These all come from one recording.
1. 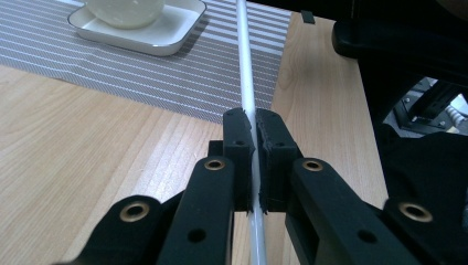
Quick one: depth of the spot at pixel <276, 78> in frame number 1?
About 0.294 m.
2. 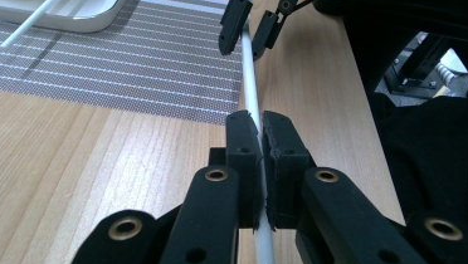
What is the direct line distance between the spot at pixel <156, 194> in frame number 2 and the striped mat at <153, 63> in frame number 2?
About 0.120 m.
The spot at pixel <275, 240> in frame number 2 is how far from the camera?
About 0.158 m.
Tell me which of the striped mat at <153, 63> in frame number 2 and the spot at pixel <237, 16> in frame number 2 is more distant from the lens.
The striped mat at <153, 63> in frame number 2.
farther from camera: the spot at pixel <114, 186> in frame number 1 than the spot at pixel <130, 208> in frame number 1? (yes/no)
Yes.
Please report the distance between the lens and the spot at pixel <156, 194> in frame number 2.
About 0.166 m.
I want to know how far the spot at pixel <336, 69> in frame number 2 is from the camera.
About 0.259 m.
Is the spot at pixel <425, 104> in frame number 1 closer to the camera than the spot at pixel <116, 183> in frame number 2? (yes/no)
No.
